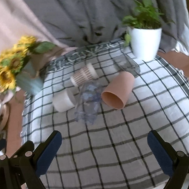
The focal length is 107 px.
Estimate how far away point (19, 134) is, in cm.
35.2
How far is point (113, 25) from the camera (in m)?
0.402
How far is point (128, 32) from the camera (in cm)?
34.0
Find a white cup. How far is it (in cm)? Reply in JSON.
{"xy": [63, 101], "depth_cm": 31.6}
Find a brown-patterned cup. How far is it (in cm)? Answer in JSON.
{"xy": [84, 74], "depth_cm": 36.7}
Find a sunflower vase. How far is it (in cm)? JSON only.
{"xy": [29, 82], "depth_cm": 38.6}
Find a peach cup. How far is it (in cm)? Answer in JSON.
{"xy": [117, 89], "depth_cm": 28.0}
